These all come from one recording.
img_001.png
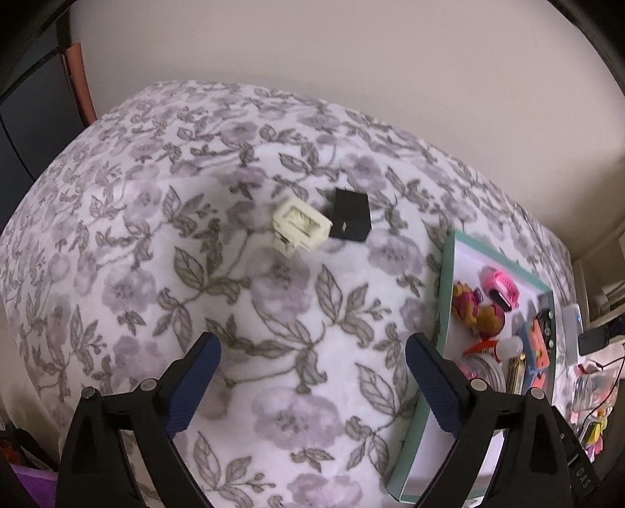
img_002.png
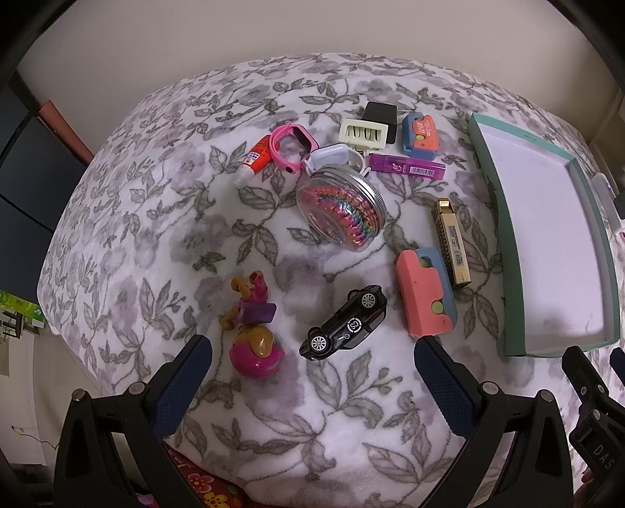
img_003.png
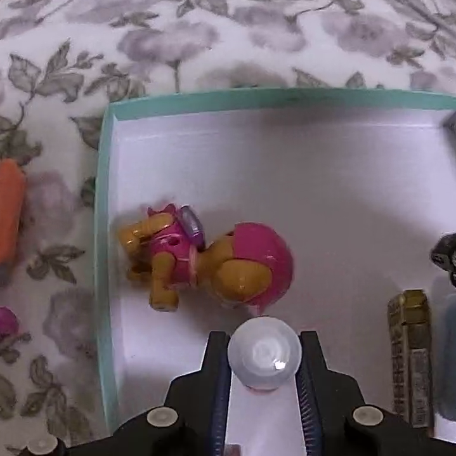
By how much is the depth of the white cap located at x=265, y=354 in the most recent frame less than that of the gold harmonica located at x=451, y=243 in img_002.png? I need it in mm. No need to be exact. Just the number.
77
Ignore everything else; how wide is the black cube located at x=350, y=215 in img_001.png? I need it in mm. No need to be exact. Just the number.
44
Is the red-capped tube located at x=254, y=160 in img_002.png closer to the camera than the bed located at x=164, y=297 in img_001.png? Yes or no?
no
